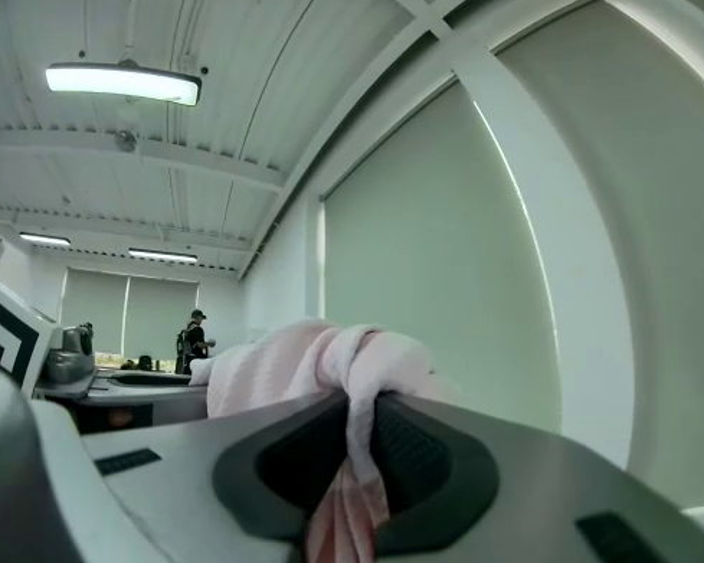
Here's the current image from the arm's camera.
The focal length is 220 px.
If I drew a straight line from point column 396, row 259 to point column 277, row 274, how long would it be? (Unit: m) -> 1.82 m
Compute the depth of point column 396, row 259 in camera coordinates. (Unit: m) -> 1.22 m from the camera.
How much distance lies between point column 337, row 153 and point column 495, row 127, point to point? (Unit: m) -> About 1.26 m.
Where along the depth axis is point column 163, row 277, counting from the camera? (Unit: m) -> Close to 3.99 m.
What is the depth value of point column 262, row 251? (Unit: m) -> It's about 3.53 m away.
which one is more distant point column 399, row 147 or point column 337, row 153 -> Farther: point column 337, row 153
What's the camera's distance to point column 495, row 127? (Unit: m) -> The camera is 0.64 m from point column 495, row 127.
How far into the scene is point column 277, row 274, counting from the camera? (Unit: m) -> The depth is 2.60 m.
